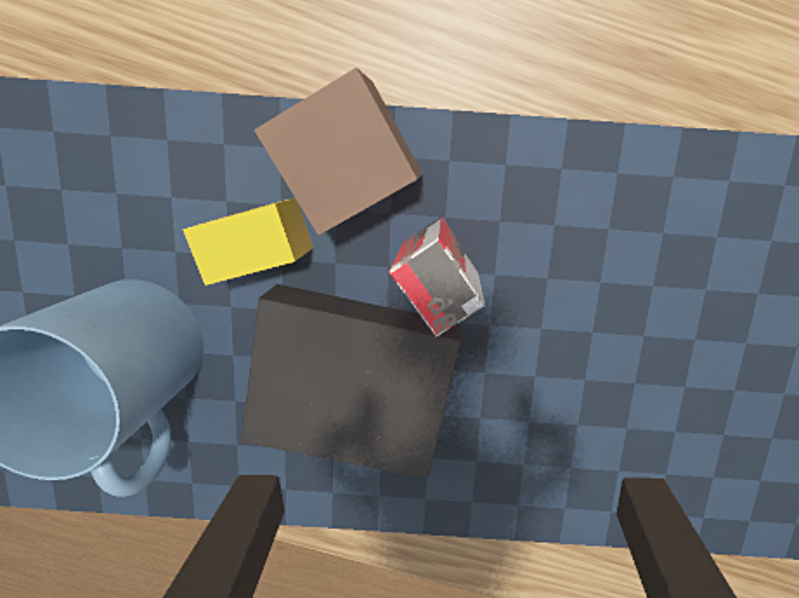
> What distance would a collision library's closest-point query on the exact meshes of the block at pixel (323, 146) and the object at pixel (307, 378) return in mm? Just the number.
43
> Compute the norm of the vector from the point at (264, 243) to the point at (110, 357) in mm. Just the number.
86
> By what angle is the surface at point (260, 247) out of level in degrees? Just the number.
0
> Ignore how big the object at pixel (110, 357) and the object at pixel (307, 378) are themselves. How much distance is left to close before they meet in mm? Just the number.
38
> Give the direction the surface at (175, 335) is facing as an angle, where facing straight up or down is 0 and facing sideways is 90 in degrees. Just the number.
90
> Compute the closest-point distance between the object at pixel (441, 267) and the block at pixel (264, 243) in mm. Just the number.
52
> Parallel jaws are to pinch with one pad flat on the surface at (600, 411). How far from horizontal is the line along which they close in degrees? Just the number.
90
